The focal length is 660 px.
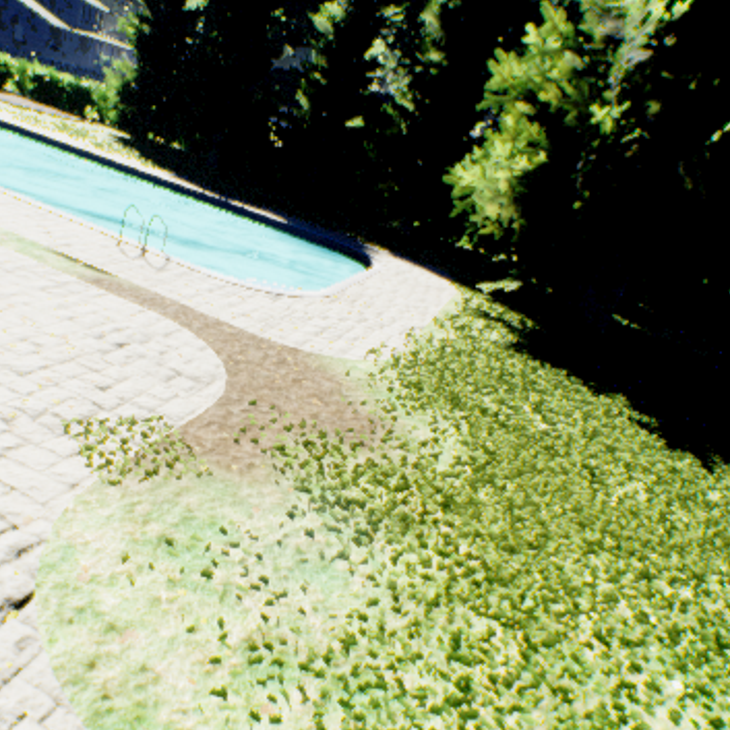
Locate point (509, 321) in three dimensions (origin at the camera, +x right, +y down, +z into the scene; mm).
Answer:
(4069, -1249, 20587)

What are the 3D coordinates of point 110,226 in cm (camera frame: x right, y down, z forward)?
(-1059, -577, 2627)

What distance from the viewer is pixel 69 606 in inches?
192

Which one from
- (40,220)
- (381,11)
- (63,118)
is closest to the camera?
(40,220)

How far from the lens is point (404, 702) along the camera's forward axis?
5.31 metres

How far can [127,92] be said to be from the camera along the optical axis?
31.9 meters

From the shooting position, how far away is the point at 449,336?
16.9 meters

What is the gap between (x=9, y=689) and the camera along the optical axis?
13.3 feet

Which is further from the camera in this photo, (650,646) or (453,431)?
(453,431)

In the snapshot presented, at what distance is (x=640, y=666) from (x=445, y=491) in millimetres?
2929

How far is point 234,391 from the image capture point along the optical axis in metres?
9.64

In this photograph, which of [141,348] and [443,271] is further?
[443,271]

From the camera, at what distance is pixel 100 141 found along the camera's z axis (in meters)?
29.6

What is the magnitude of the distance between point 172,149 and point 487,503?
31.7m

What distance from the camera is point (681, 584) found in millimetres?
8952

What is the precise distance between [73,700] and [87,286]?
8.88 meters

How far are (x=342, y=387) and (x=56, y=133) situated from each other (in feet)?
77.8

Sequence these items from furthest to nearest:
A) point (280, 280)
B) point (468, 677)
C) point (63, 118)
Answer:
point (63, 118)
point (280, 280)
point (468, 677)

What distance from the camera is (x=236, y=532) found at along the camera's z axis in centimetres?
657

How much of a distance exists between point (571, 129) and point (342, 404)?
44.4 feet

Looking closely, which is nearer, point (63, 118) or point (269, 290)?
point (269, 290)

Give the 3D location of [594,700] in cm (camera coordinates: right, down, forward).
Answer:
(201, 304, 633)

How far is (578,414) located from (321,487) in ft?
25.7
